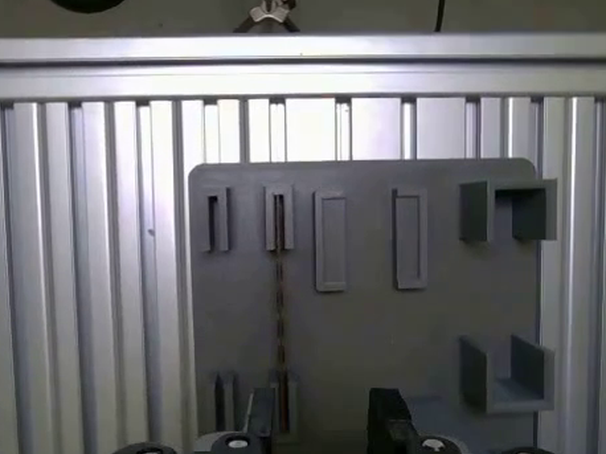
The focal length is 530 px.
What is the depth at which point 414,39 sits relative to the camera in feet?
1.034

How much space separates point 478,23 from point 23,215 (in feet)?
3.522

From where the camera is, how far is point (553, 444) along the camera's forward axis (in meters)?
0.332

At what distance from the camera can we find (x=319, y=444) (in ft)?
1.028

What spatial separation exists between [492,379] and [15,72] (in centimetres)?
32.2

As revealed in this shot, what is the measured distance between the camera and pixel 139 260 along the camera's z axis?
307mm

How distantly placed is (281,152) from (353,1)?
35.45 inches

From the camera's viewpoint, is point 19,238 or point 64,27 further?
point 64,27

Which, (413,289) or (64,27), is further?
(64,27)

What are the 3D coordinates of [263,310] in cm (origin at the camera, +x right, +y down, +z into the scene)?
(-2.3, 4.9, 30.7)

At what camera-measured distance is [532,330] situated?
0.322 metres

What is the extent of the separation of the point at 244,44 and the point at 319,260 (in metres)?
0.133

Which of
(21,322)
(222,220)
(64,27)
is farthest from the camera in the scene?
(64,27)

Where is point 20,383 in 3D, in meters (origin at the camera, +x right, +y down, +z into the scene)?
(-0.171, 0.095, 0.304)

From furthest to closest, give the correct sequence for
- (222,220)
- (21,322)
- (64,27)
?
1. (64,27)
2. (21,322)
3. (222,220)

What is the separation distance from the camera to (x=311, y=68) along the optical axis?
0.313 metres

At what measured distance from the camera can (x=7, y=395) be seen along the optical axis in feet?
0.995

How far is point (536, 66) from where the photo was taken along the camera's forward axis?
32.4 centimetres

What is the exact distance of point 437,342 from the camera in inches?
12.45

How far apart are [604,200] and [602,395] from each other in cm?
12.3

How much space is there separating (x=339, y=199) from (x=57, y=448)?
0.228 m

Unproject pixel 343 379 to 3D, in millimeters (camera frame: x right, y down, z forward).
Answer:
(24, 92, 313)
